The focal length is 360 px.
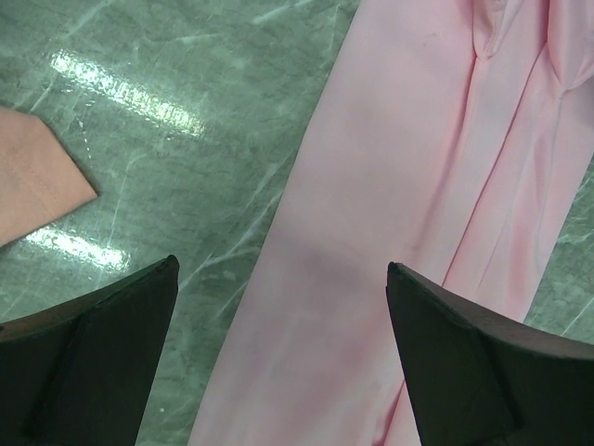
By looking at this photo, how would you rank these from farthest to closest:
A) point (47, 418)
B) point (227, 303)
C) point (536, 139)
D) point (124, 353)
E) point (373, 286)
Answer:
point (536, 139)
point (373, 286)
point (227, 303)
point (124, 353)
point (47, 418)

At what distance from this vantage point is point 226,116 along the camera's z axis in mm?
219

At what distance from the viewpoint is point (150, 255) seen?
21.9 centimetres

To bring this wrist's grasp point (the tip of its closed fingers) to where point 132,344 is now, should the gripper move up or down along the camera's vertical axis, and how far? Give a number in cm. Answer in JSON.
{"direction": "down", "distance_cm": 1.8}

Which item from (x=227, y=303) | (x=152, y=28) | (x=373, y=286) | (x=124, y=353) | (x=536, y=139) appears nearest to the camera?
(x=124, y=353)

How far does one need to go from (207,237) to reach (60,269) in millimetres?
84

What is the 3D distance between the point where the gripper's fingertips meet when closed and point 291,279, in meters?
0.099

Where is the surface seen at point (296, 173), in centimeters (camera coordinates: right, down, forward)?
(0.1, -3.4, 23.6)

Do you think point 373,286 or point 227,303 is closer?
point 227,303

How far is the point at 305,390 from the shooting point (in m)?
0.264

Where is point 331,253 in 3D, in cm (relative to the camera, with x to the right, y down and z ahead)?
(2.5, 1.9, 25.3)

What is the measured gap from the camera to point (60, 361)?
0.076 meters

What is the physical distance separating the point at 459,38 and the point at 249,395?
293mm

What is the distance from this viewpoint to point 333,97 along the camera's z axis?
236 millimetres

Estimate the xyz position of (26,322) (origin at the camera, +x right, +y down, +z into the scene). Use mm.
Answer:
(-62, 22, 82)

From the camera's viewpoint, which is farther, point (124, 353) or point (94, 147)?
point (94, 147)

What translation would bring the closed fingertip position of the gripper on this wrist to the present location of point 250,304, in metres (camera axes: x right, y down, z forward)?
(-0.024, 0.035, 0.092)

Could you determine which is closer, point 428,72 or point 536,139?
point 428,72

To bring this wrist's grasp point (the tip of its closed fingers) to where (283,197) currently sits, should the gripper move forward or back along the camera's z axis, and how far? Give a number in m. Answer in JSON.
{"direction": "forward", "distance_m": 0.087}

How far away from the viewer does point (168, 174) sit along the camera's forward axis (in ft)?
0.704

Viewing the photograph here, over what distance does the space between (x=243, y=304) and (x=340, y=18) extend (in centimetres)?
19.5

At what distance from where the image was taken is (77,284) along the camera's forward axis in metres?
0.209

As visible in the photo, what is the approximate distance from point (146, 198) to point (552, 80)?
31.8cm

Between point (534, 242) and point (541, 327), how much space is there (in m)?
0.084

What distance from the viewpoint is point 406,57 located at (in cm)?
24.7

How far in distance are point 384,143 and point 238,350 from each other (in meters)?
0.173

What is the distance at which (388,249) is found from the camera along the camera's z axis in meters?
0.266
